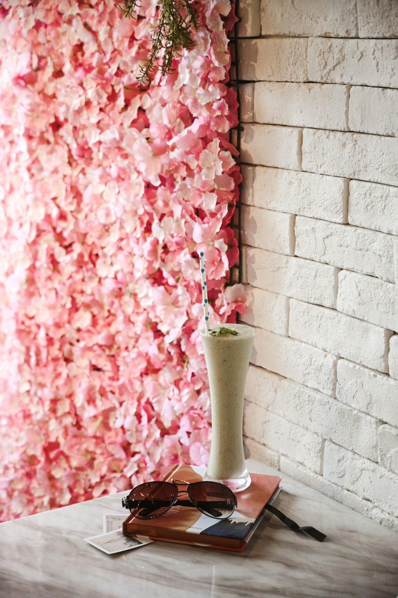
A grasp on the blue polka dot straw @ (204,291) requires a jaw opening of about 0.6 centimeters.
The object referred to as the tall milkshake glass is roughly 20.5 centimeters long.
Relative to the camera, the sunglasses sits at a depth of 111.9 centimeters.
The camera sees the hardcover notebook at a depth of 108.5 centimeters.
